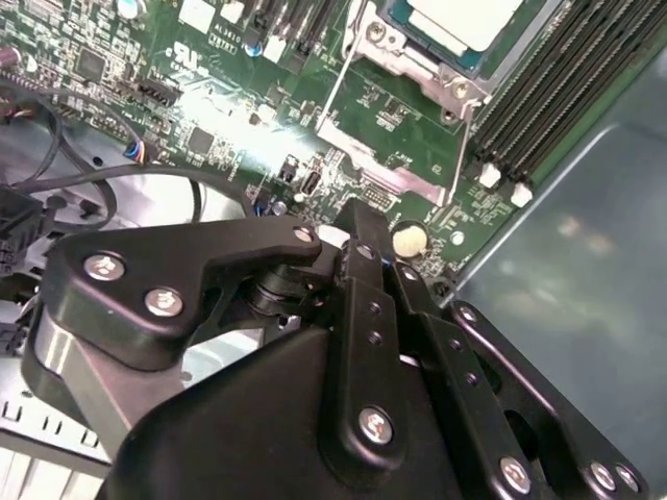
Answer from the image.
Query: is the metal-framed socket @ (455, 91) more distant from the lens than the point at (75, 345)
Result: yes
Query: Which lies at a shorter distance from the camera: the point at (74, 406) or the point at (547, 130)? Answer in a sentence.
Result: Of the point at (74, 406) and the point at (547, 130), the lower depth value goes to the point at (74, 406).
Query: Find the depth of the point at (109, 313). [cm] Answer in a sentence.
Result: The z-distance from the camera to the point at (109, 313) is 6.6 cm.
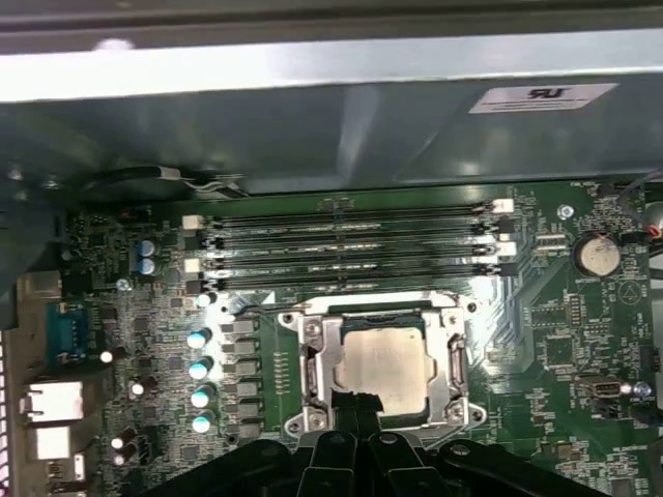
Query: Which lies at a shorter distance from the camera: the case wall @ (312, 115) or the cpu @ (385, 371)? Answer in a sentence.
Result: Of the case wall @ (312, 115) and the cpu @ (385, 371), the lower depth value goes to the case wall.
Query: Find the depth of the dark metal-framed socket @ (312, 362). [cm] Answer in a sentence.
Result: The z-distance from the camera to the dark metal-framed socket @ (312, 362) is 20.7 cm.
